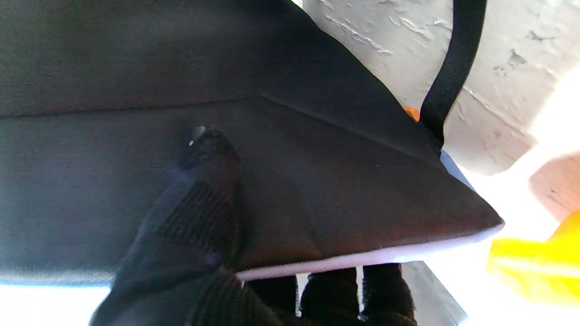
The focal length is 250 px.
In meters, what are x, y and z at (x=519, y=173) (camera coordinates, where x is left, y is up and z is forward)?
(-0.151, -0.003, 0.154)

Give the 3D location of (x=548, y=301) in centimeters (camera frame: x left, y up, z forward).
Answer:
(-11.7, -5.8, 10.5)

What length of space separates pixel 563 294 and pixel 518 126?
88 millimetres

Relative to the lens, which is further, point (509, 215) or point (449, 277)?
point (449, 277)

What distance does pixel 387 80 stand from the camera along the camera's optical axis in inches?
8.46

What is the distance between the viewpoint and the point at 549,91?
0.387 ft

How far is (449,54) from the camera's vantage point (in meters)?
0.15

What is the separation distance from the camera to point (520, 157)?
148 millimetres

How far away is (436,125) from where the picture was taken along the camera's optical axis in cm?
18.8

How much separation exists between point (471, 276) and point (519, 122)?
22.2 cm

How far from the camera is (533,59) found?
0.12m

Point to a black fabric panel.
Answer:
(290, 149)

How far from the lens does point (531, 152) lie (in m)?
0.14

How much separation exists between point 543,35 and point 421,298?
379mm

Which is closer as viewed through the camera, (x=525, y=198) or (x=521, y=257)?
(x=521, y=257)

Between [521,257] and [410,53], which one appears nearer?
[521,257]

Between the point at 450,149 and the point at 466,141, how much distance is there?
0.059ft

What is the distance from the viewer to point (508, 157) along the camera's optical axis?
0.15 metres
